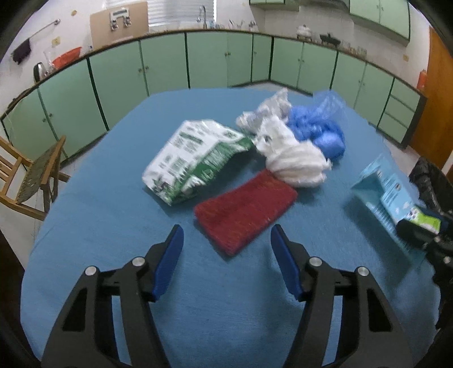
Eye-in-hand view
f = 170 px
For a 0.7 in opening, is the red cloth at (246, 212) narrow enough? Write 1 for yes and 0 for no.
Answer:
0
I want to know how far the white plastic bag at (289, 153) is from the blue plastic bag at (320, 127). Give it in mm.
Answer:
Approx. 80 mm.
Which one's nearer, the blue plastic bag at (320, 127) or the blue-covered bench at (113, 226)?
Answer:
The blue-covered bench.
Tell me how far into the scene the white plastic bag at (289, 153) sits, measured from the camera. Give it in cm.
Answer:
Approx. 15 cm.
